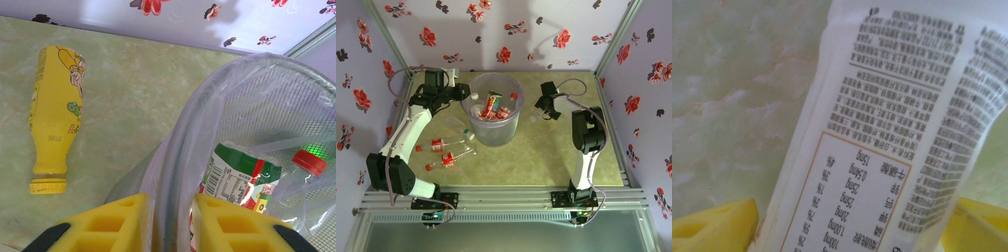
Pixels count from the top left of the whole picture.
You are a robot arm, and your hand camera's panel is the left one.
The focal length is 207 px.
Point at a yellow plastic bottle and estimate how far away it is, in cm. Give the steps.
Pixel: (53, 115)
Edges: (48, 193), (61, 46)
Span in the image = √((61 - 48)² + (193 - 46)²) = 148 px
Real span ≈ 20.6 cm
Distance from the camera = focal length × real span / span in the image = 207 × 20.6 / 148 = 28.8 cm
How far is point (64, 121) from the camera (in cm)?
27.9
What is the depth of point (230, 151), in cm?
18.2
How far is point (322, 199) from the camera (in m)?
0.225
